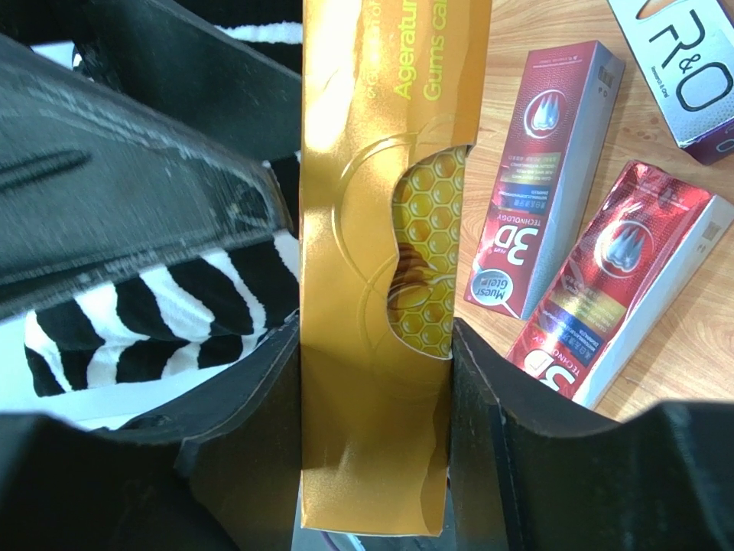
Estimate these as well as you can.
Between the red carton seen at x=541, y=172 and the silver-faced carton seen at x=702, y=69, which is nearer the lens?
the silver-faced carton
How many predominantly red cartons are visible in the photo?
Two red cartons
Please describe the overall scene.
A gold carton with a honeycomb design is positioned between the dark jaws of a gripper. To the right, red cartons and a silver box with a purple side rest on a light wood-grain surface. To the left, there is a dark, worn-looking object and black-and-white striped fabric.
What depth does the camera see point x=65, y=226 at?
3.9 inches
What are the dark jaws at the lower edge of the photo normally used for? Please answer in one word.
Gripping
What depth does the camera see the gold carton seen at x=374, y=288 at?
4.6 inches
